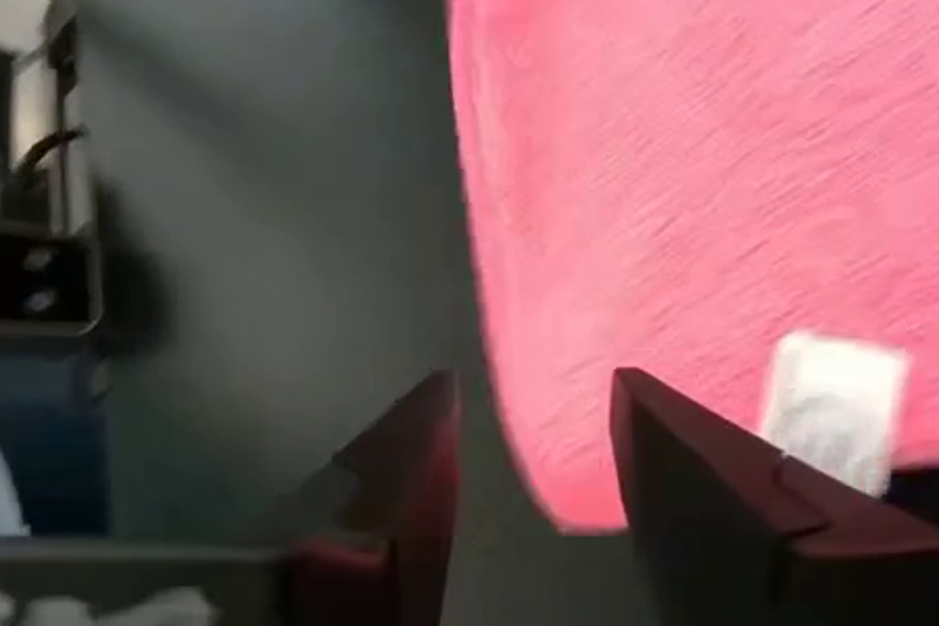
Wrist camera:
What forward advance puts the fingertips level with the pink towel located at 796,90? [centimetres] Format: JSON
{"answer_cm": 4.9}

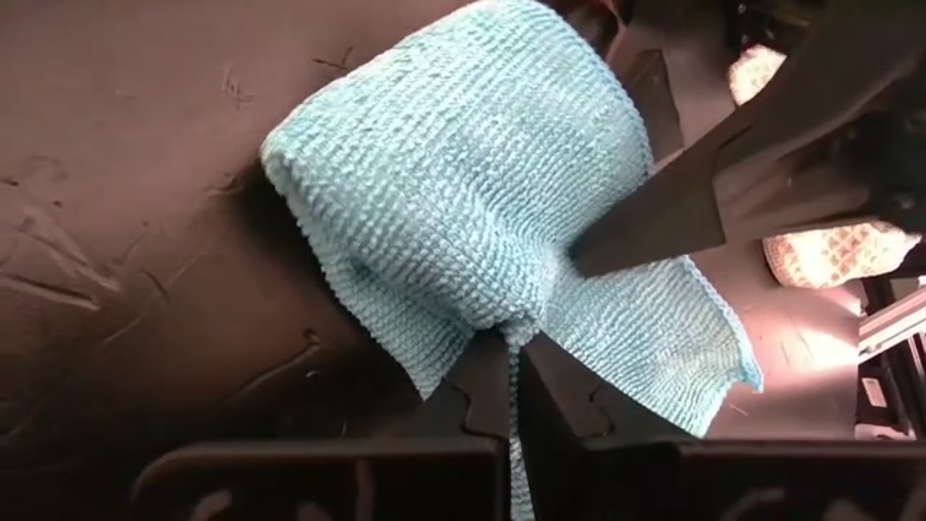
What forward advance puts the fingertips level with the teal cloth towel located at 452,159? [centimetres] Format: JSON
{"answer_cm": 0.7}

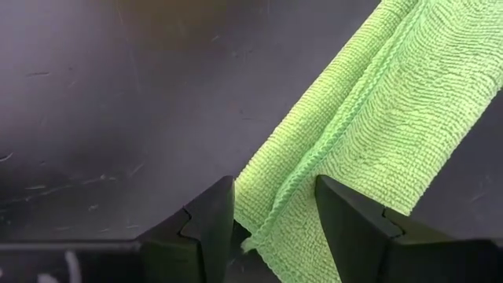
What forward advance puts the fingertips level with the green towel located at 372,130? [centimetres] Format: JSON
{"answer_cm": 2.8}

